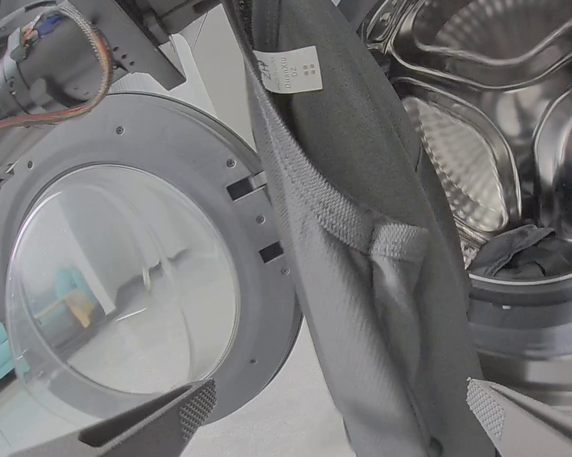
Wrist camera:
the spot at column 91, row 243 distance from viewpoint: 29.6 cm
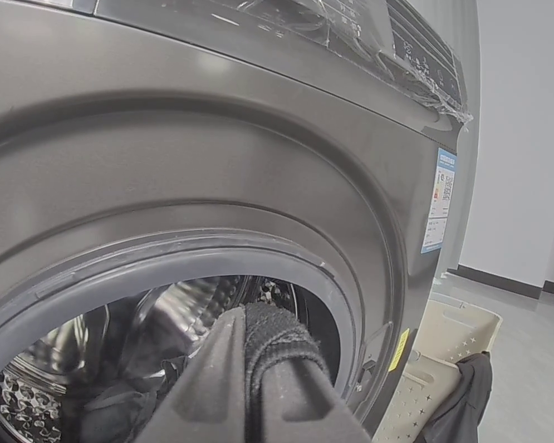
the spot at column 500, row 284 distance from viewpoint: 201.9 cm
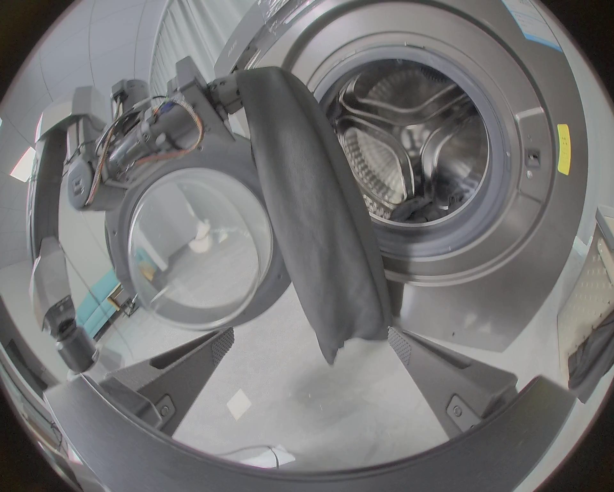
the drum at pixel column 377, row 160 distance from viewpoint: 48.1 cm
